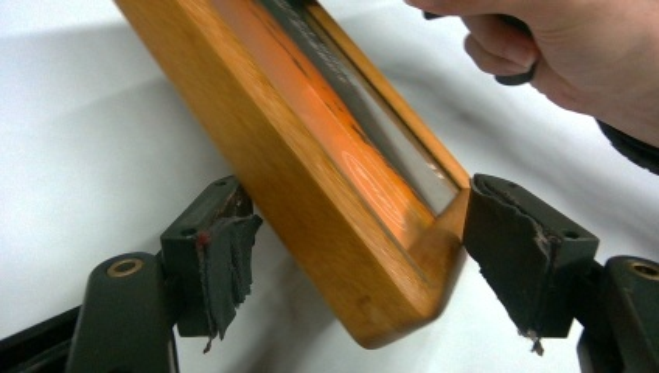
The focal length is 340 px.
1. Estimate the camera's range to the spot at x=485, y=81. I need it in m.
0.279 m.
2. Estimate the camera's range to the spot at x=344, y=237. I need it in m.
0.079 m.
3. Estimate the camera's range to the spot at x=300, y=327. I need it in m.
0.127 m.
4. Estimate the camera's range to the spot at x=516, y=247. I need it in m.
0.079 m.
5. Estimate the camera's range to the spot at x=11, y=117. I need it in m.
0.136 m.
